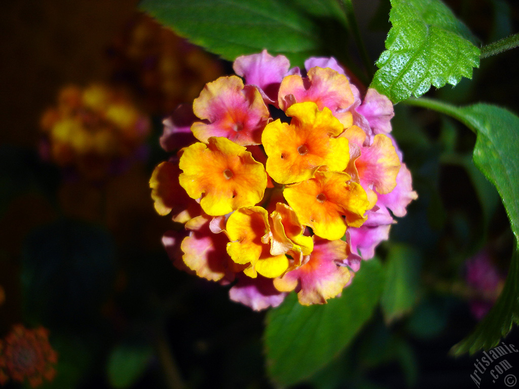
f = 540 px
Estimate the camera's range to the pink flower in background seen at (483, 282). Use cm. 12.0 centimetres from the camera.
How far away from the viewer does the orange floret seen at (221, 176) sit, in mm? The camera is 56 millimetres from the orange floret seen at (221, 176).
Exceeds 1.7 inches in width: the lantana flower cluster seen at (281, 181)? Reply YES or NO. NO.
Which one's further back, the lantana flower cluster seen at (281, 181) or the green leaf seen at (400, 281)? The green leaf is the farther one.
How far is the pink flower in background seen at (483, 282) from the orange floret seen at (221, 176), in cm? Roughly 8.6 centimetres in a straight line.
